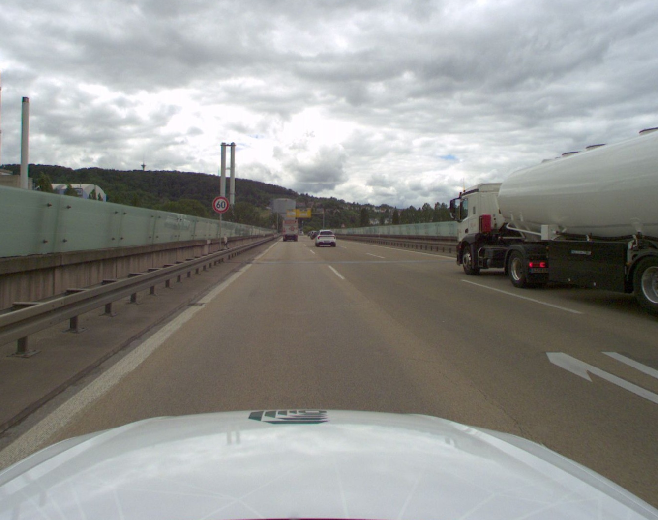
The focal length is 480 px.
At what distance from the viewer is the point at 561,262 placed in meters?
11.7

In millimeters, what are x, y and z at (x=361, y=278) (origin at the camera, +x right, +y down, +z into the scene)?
(967, 563, 15606)

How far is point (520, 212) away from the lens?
13.6 meters

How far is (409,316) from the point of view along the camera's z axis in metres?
8.68

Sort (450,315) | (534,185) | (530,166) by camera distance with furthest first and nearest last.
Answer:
(530,166)
(534,185)
(450,315)

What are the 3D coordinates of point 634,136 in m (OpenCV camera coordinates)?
(5.79, -2.36, 9.67)

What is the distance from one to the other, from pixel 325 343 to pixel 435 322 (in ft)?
7.50

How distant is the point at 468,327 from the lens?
7790 millimetres

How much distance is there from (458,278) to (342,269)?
506 cm

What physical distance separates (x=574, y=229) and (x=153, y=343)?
31.0 feet

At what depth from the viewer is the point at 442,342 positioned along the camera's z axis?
6.78m

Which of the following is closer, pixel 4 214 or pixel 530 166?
pixel 4 214

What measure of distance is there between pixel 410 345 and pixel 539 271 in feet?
22.1

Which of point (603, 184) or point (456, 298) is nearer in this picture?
point (603, 184)

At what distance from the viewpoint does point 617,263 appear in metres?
9.37

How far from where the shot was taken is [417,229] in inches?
1679

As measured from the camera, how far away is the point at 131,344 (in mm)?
6394

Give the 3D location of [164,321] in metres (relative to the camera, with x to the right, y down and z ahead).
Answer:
(-2.89, 1.04, 8.09)

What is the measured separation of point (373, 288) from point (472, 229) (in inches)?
213

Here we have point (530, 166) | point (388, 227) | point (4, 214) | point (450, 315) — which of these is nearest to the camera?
point (4, 214)

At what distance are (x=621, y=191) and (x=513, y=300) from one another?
118 inches

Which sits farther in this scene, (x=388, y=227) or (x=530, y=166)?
(x=388, y=227)

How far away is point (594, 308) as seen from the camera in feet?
31.9
